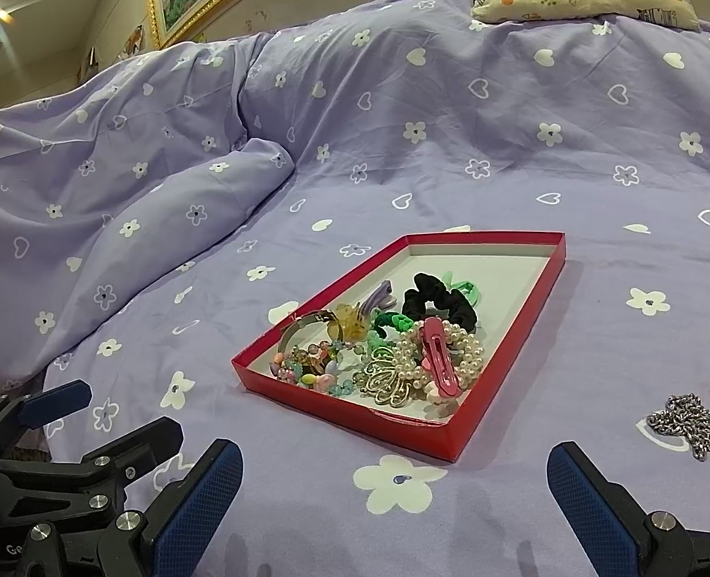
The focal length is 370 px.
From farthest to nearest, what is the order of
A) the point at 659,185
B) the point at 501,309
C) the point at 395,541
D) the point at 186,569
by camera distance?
1. the point at 659,185
2. the point at 501,309
3. the point at 395,541
4. the point at 186,569

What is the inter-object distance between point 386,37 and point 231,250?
512 millimetres

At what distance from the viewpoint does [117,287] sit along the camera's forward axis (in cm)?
56.7

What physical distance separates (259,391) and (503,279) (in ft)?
0.822

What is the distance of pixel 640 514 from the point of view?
0.170ft

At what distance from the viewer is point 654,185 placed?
1.288ft

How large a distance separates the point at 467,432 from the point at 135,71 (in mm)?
1098

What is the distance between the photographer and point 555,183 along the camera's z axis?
482 millimetres

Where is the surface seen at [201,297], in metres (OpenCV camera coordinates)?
(-0.230, 0.009, 0.517)

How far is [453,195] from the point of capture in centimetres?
55.2

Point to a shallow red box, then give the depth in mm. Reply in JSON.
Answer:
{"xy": [527, 309], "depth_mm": 246}

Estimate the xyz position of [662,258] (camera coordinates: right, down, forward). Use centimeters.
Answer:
(31.6, -4.4, 28.3)

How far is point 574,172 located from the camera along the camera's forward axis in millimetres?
476

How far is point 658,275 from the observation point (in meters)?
0.267

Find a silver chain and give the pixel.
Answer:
(686,425)

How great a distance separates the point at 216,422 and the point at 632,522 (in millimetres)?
264

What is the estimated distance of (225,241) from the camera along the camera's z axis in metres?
0.740

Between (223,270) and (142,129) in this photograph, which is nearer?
(223,270)

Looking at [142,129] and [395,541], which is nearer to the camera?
[395,541]
